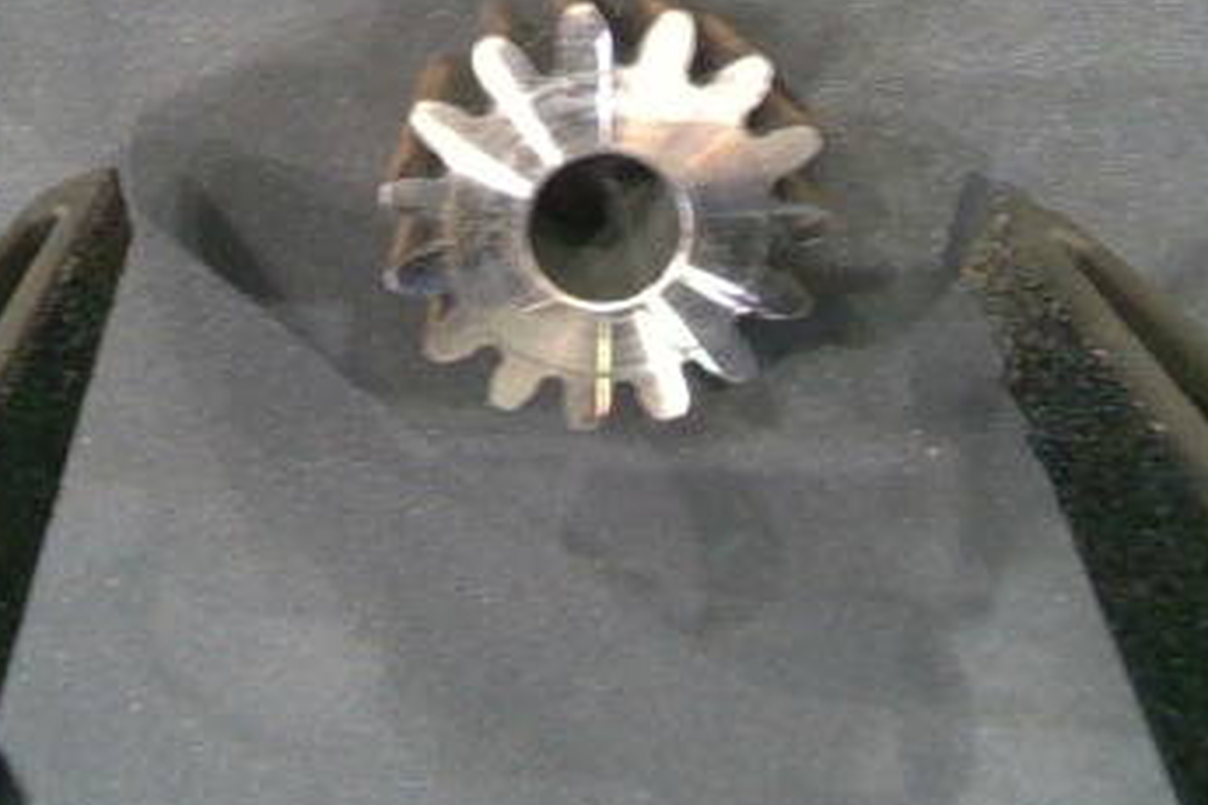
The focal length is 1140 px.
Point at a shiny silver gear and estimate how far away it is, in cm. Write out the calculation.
Position in the image: (600, 215)
Endpoints: (581, 428), (612, 30)
Apparent size = √((612 - 581)² + (428 - 30)²) = 399 px
Real size ≈ 4.1 cm
Distance from the camera = focal length · real size / apparent size = 1140 · 4.1 / 399 = 11.7 cm
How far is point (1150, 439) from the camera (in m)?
0.089
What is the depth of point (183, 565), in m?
0.150
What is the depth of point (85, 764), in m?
0.163
